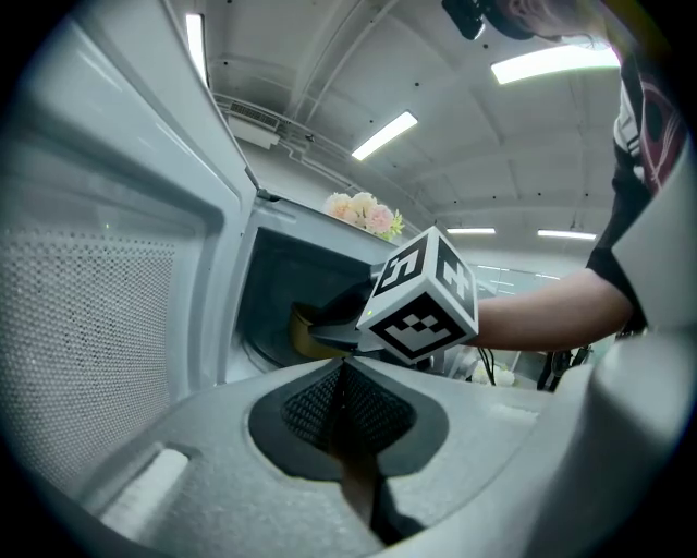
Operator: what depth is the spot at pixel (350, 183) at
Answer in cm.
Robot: 311.3 centimeters.
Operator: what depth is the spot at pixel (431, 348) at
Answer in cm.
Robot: 11.1 centimeters.
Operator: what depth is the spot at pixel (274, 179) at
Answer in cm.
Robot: 281.9 centimeters.
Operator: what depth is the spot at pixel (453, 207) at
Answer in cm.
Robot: 397.7 centimeters.
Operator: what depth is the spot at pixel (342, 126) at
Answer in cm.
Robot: 245.6 centimeters.
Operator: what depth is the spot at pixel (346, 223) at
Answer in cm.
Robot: 17.4 centimeters.
